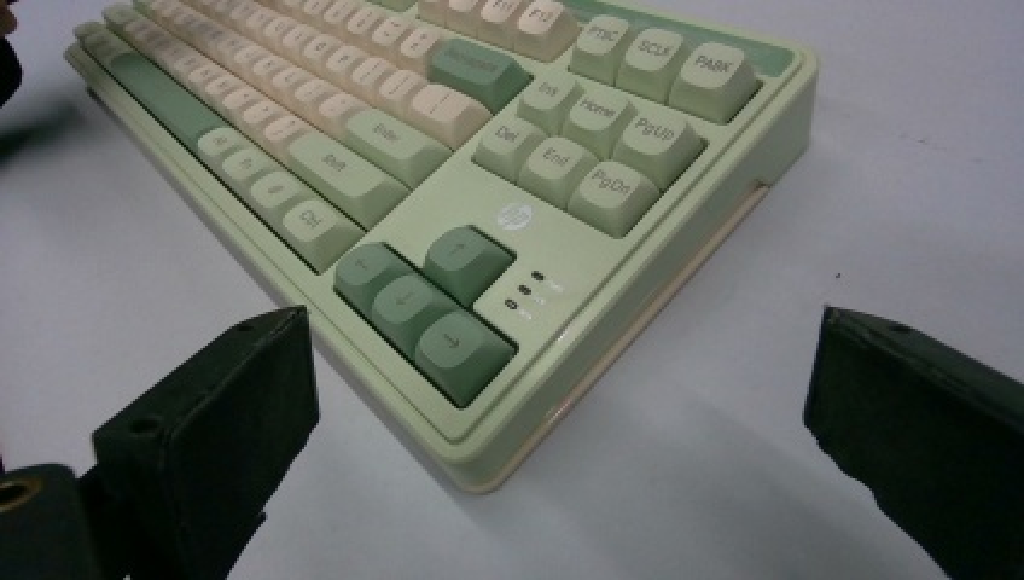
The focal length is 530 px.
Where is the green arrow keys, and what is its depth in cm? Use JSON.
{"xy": [423, 300], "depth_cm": 12.9}
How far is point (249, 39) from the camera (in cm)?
24.8
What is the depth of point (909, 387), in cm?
6.8
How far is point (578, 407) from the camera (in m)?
0.136
